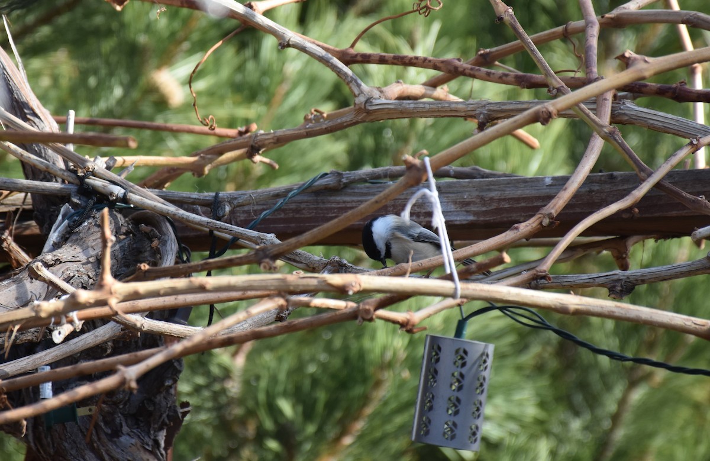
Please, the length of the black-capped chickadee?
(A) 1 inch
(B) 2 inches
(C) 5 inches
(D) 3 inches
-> (C) 5 inches
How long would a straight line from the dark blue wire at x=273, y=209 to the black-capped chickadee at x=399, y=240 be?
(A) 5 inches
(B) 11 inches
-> (B) 11 inches
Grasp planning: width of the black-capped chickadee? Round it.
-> 2 inches.
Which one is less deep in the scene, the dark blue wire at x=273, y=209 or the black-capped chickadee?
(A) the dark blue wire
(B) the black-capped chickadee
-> (A) the dark blue wire
